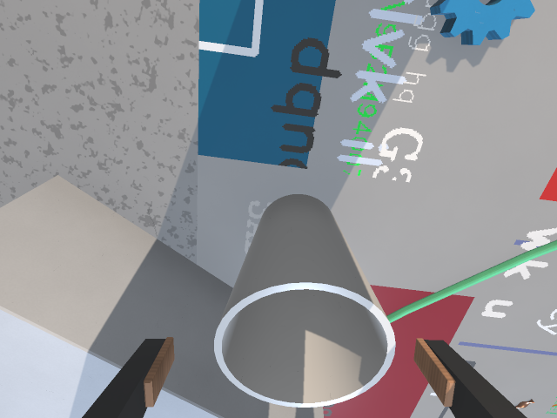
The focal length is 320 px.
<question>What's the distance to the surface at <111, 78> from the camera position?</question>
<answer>17.2 cm</answer>
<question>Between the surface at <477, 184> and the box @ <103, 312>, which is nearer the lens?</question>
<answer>the box @ <103, 312></answer>
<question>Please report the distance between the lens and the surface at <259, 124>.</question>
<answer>18.1 cm</answer>
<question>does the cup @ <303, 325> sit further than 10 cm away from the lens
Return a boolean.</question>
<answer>true</answer>
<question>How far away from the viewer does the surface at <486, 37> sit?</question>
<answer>15.8 cm</answer>
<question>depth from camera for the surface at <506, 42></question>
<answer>16.0 cm</answer>
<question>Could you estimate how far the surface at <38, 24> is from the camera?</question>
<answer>16.2 cm</answer>
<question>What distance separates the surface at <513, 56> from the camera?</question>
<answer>16.2 cm</answer>
